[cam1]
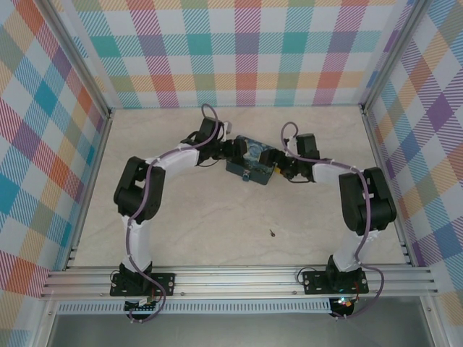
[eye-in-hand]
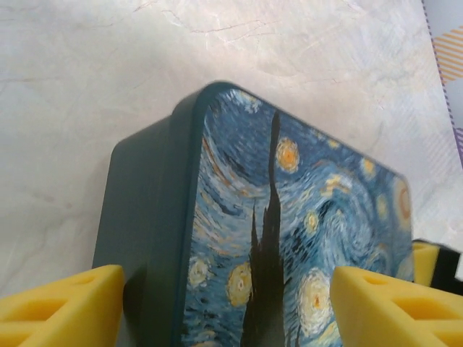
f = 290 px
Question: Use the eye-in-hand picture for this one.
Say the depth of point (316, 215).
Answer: about 4.3 inches

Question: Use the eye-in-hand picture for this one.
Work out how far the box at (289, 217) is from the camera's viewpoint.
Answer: about 3.9 inches

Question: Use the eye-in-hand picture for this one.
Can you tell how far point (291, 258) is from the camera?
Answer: about 3.8 inches

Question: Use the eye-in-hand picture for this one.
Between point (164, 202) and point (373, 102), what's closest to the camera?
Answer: point (164, 202)

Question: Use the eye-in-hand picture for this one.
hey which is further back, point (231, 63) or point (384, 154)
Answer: point (384, 154)

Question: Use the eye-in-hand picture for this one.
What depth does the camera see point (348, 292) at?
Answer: about 3.2 inches

